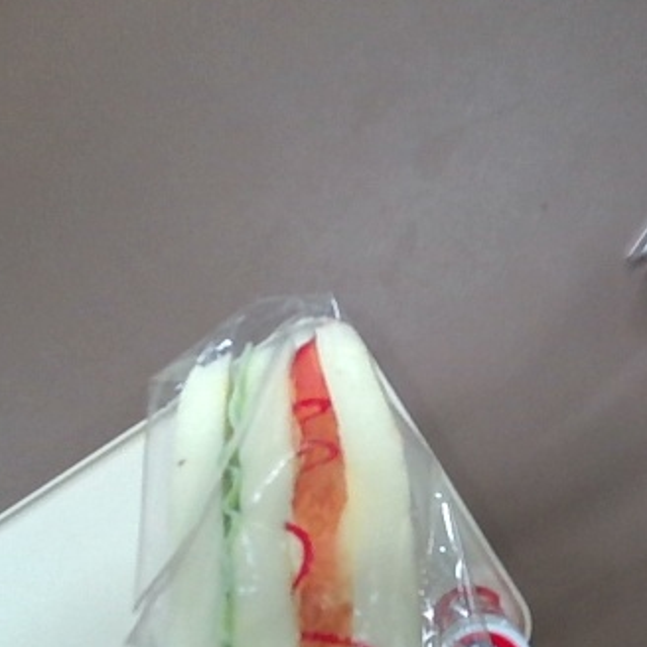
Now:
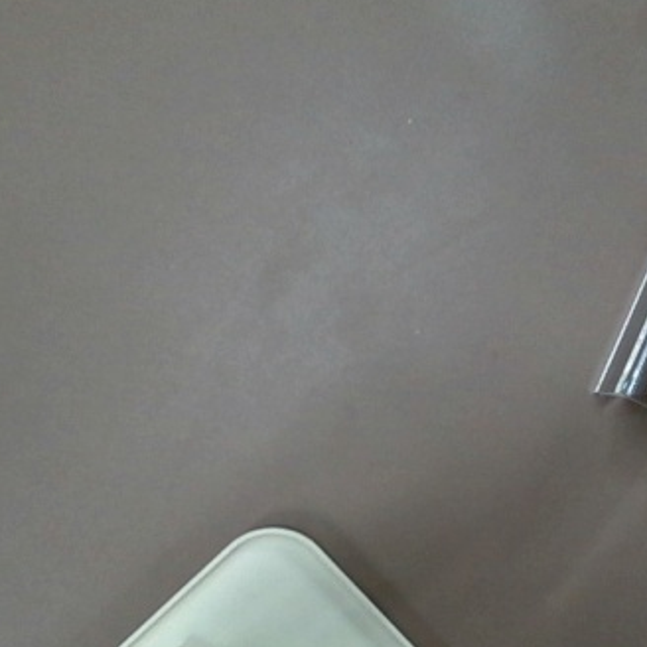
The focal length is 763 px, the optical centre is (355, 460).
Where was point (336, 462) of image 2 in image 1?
[390, 275]
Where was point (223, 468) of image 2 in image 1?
[295, 263]
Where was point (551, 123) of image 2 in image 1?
[636, 5]
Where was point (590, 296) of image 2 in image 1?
[640, 168]
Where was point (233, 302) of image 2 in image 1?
[330, 121]
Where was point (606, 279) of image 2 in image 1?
out of view
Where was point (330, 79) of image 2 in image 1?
out of view
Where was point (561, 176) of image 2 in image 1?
[635, 55]
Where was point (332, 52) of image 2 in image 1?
out of view
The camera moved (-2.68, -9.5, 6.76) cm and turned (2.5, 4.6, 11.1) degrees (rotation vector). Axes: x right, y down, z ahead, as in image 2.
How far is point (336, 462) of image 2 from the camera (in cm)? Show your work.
In image 1: (390, 275)
Lens distortion: small
Corrected for the turn = (390, 275) rotated by (-2.5, -4.6, -11.1) degrees = (296, 312)
Parallax in y = 312 - 462 = -150 px
Pixels from centre = 312 - 460 = -148 px
Depth = (focal length * move down - pixels from centre * move ahead) / parallax = (763 * (-9.5) - (-148) * 6.76) / (-150) = (-7248.5 - (-1000.48)) / (-150) = -6248.02 / (-150) = 41.7 cm
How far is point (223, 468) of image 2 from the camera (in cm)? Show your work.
In image 1: (295, 263)
Lens distortion: small
Corrected for the turn = (295, 263) rotated by (-2.5, -4.6, -11.1) degrees = (200, 317)
Parallax in y = 317 - 468 = -151 px
Pixels from centre = 317 - 460 = -143 px
Depth = (focal length * move down - pixels from centre * move ahead) / parallax = (763 * (-9.5) - (-143) * 6.76) / (-151) = (-7248.5 - (-966.68)) / (-151) = -6281.82 / (-151) = 41.6 cm
